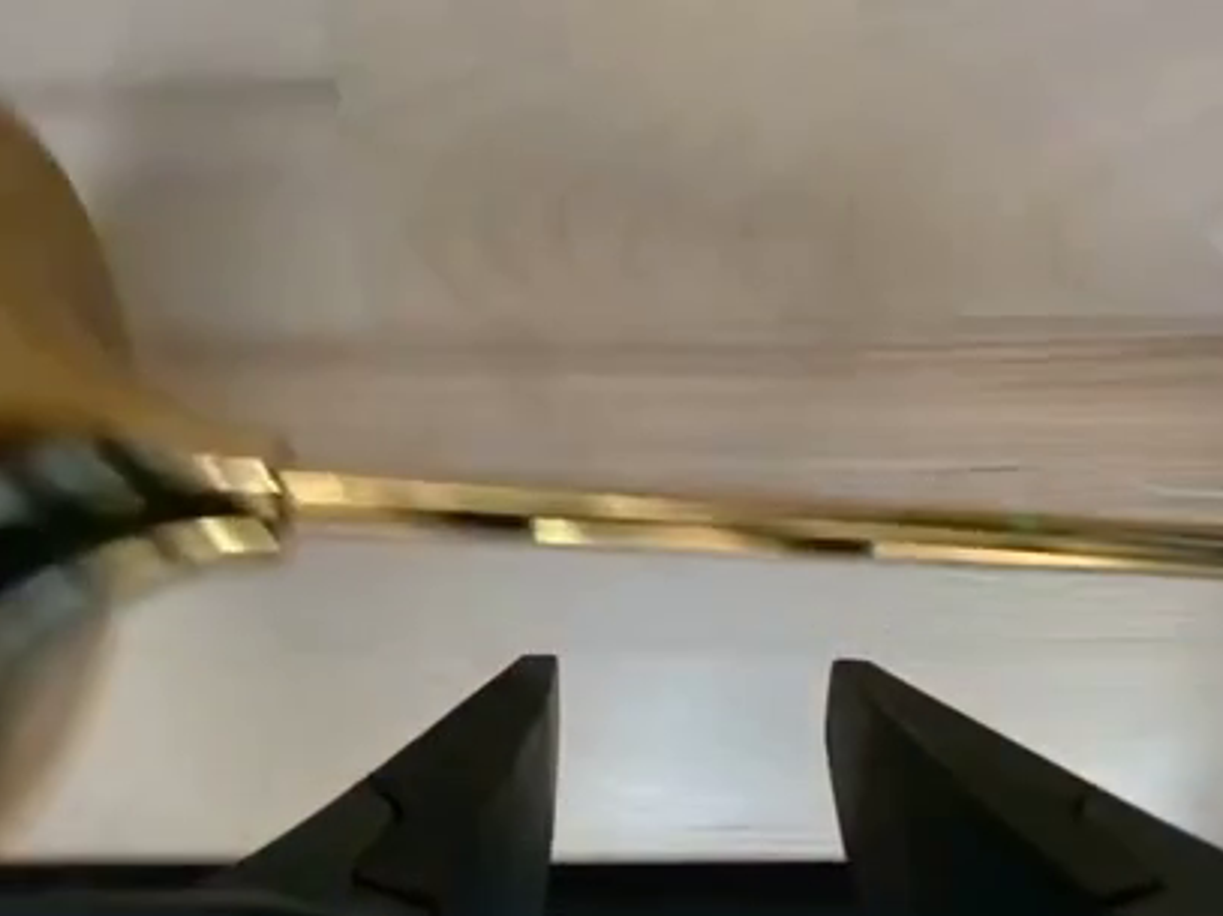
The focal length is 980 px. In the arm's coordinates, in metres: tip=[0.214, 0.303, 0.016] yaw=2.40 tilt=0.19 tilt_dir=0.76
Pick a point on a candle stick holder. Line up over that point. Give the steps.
Candle stick holder: pixel (797, 536)
Where the gripper would land: (694, 572)
Offset right in the image: about 0.013 m
Offset up in the image: about 0.005 m
Image right, in the arm's axes = (cos(yaw), sin(yaw)) = (cos(2.40), sin(2.40)) = (-0.737, 0.675)
Image up, in the arm's axes = (-sin(yaw), cos(yaw)) = (-0.675, -0.737)
Move = offset right * image right + offset up * image up = 0.013 * (-0.737, 0.675) + 0.005 * (-0.675, -0.737) = (-0.013, 0.005) m
Target = tip + move = (0.214, 0.303) + (-0.013, 0.005) = (0.201, 0.308) m
Length of the move = sqrt((-0.013)^2 + 0.005^2) = 0.014 m
Lined up to begin with (within 0.02 m)? 0.014 < 0.02, so yes
